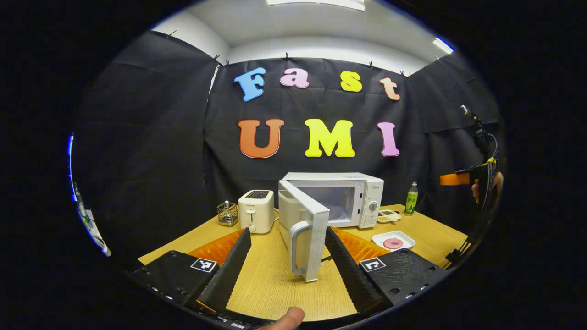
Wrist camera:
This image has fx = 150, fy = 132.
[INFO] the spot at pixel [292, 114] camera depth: 0.934 m
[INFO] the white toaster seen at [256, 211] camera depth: 0.500 m
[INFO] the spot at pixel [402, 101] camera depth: 0.847 m
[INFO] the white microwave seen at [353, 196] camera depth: 0.523 m
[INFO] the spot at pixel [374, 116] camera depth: 0.889 m
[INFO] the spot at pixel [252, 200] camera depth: 0.511 m
